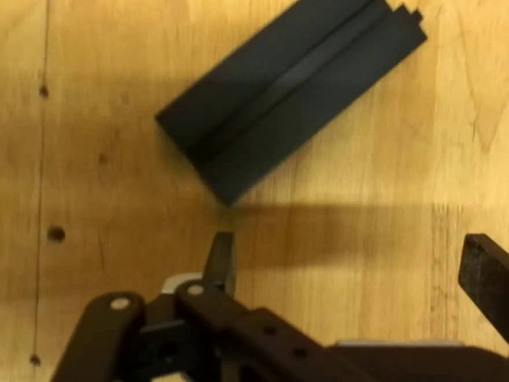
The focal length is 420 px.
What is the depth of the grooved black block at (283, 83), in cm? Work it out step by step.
Actual span ≈ 14.7 cm
Opposite edges: (191, 161), (383, 0)
Apparent span = √((383 − 191)² + (161 − 0)²) = 251 px
Depth = focal length × actual span ÷ apparent span = 420 × 14.7 ÷ 251 = 24.6 cm
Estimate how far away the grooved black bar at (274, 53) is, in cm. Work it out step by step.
Actual span ≈ 2.5 cm
Opposite edges: (258, 33), (286, 68)
Apparent span = √((286 − 258)² + (68 − 33)²) = 45 px
Depth = focal length × actual span ÷ apparent span = 420 × 2.5 ÷ 45 = 23.3 cm
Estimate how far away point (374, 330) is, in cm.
26.6
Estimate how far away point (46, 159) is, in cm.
23.7
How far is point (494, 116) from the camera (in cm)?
27.2
